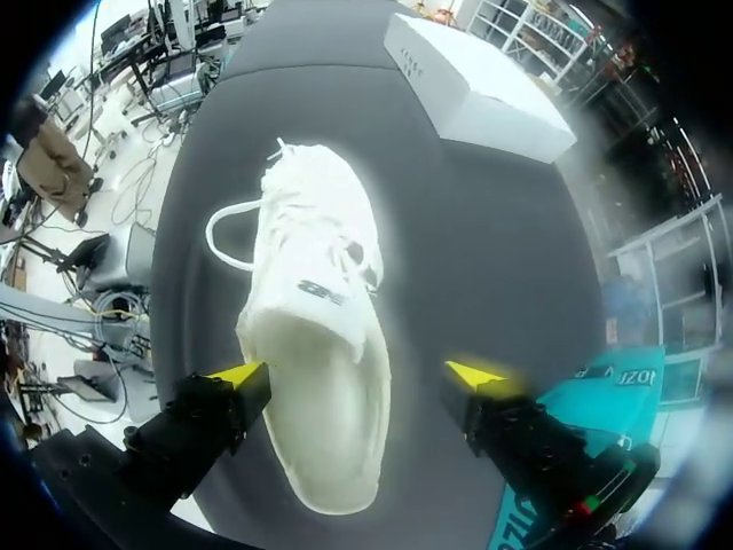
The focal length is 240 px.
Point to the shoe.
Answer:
[315, 344]

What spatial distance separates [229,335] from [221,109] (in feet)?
1.110

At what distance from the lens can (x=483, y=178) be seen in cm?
28.9

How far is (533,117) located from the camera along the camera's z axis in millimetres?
228

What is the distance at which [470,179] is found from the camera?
284mm

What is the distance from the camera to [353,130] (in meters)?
0.277

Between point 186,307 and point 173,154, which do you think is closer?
point 186,307

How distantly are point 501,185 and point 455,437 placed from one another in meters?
0.338

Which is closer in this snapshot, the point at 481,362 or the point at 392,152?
the point at 481,362

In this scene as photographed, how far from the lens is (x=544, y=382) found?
0.231 metres

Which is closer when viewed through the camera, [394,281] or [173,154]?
[394,281]

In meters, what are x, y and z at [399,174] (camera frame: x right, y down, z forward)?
(0.048, -0.122, 0.267)

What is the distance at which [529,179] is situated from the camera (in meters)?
0.312

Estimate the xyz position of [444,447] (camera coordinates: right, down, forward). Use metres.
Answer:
(0.092, 0.180, 0.199)

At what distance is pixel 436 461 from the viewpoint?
0.637 ft

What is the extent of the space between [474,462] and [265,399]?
26.1cm

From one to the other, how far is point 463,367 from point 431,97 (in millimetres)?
375

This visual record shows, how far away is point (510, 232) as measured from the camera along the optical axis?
27.3 cm
